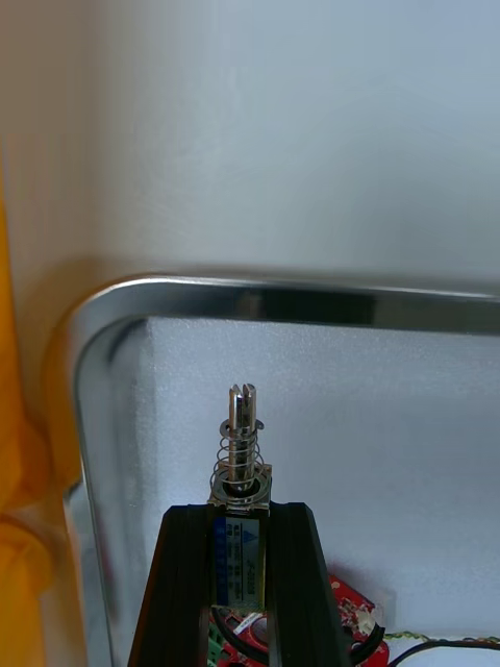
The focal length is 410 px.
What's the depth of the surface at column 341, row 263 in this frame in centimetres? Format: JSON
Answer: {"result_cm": 13.5}
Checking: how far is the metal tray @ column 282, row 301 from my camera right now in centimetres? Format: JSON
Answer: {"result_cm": 11.0}
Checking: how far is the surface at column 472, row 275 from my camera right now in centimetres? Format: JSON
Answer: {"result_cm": 13.4}
